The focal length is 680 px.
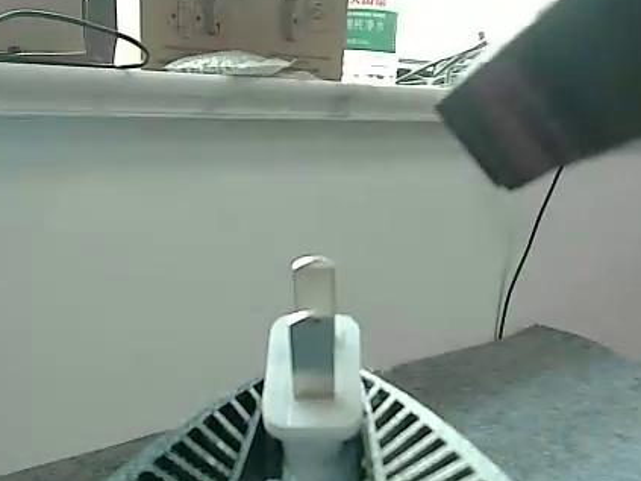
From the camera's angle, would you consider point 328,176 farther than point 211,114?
Yes

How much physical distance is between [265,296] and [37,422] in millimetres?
196

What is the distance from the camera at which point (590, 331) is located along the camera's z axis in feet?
2.799

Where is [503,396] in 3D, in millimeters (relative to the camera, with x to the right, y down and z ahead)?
(160, 136, 591)

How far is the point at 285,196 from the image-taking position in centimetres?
56.0

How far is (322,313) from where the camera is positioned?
0.110 m

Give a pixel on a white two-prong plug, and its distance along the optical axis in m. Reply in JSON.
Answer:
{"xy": [312, 364], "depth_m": 0.113}

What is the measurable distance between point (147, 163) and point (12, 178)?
3.51 inches

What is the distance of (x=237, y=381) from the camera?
56.1cm

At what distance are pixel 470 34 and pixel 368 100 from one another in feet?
0.931

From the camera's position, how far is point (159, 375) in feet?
1.701

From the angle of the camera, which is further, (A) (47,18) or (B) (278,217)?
(B) (278,217)

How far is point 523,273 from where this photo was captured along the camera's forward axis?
2.491 feet

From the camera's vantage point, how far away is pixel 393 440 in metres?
0.103

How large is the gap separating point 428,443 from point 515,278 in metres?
0.682

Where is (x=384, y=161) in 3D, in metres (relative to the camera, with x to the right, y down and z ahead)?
(0.057, -0.070, 0.615)

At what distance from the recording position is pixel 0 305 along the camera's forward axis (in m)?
0.447
